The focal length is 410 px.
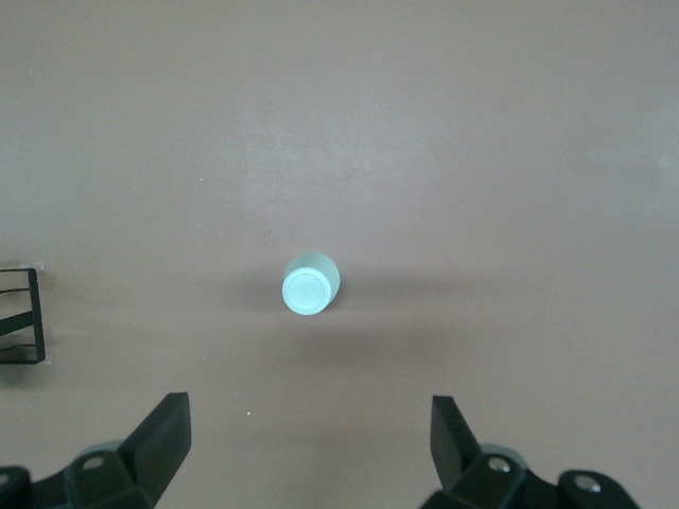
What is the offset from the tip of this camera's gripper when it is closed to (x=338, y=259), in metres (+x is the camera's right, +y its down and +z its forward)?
(0.007, -0.056, 0.389)

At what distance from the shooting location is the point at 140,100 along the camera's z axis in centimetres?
53.0

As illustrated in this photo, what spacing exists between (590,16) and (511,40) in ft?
0.337

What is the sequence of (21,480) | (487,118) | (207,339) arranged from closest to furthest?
(21,480) < (487,118) < (207,339)

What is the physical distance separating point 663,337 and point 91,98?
0.835 meters

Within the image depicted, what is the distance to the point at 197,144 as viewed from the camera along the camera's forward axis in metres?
0.536

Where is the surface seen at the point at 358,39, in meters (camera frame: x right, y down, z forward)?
(0.020, -0.276, 0.521)

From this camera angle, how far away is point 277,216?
547mm

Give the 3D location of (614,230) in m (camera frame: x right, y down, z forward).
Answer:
(0.366, -0.034, 0.547)

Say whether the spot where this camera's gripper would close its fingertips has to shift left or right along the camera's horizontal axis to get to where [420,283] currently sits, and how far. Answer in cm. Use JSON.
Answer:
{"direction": "right", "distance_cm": 11.7}

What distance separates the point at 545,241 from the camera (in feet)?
1.801

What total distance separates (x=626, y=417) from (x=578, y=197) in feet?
1.051

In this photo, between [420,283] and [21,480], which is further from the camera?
[420,283]

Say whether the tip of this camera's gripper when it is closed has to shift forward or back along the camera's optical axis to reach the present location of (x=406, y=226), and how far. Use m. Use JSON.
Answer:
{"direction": "forward", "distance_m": 0.384}

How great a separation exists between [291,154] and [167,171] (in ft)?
0.545

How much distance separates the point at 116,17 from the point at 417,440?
0.695 metres

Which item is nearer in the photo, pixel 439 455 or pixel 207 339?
pixel 439 455

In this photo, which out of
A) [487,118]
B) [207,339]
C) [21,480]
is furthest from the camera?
[207,339]

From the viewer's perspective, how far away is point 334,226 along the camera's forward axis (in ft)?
1.797

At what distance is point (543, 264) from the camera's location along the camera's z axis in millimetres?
553

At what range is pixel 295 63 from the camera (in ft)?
1.720

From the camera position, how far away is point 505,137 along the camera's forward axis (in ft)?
1.752

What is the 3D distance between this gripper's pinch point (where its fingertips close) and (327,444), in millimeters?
468

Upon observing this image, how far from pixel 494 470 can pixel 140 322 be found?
0.560 meters

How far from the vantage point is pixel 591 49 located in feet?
1.710

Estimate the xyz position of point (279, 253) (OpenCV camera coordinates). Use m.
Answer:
(-0.084, -0.003, 0.552)

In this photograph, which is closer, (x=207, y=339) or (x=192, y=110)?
(x=192, y=110)
